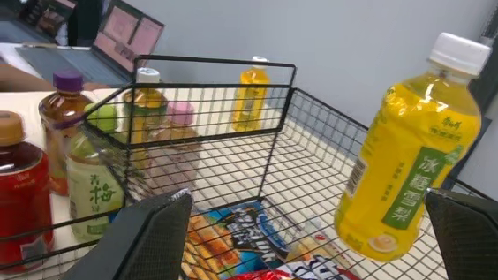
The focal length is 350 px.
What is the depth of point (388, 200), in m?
0.218
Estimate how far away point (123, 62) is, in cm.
111.9
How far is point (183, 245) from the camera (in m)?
0.096
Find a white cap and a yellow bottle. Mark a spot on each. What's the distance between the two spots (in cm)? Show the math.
White cap: at (457, 53), depth: about 18.5 cm
Yellow bottle: at (425, 128), depth: about 19.2 cm
Gap across the image: about 4.3 cm
Depth gap = 19.2 - 18.5 = 0.7 cm
Total distance = sqrt(gap across the image^2 + depth gap^2) = sqrt(4.3^2 + 0.7^2) = 4.4 cm
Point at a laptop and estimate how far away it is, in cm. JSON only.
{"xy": [128, 34], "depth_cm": 112.3}
